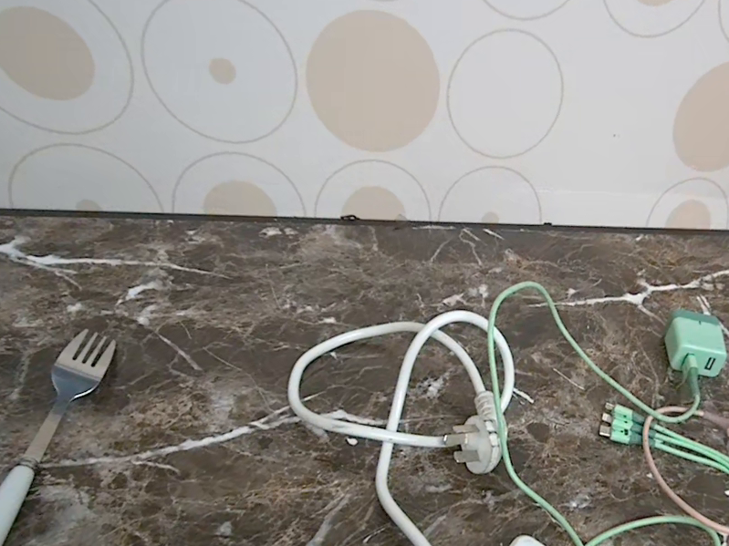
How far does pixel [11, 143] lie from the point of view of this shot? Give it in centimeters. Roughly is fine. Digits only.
56
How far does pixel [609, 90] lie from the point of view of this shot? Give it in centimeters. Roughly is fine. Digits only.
55
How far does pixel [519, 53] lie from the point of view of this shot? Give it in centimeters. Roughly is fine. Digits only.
53
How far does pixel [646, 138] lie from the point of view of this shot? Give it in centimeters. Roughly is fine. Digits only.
57
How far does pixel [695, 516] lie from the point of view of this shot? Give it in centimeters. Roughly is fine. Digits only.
30
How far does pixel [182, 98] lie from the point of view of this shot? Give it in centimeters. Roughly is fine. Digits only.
55
